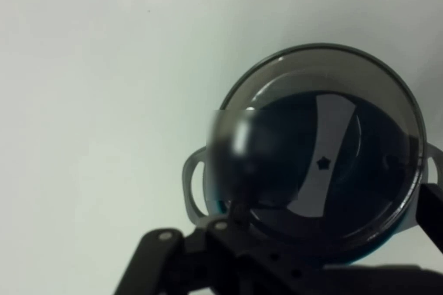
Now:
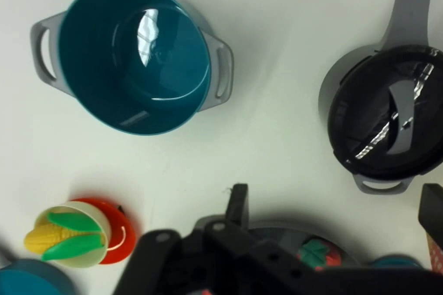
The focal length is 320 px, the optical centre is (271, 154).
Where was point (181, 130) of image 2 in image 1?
hidden
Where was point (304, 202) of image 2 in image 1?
out of view
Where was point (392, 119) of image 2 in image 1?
out of view
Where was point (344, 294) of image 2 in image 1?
on the gripper
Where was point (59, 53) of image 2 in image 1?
[216, 189]
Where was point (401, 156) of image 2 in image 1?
out of view
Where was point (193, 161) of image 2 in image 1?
hidden
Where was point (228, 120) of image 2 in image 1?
hidden
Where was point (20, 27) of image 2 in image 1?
[128, 134]
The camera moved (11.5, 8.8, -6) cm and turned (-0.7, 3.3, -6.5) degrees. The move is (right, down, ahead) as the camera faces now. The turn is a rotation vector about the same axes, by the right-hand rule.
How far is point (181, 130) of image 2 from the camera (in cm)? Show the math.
Same point in image 1: hidden, so can't triangulate
Estimated depth ≈ 34.6 cm
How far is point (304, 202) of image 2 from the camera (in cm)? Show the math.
Same point in image 1: out of view, so can't triangulate
Estimated depth ≈ 38.4 cm
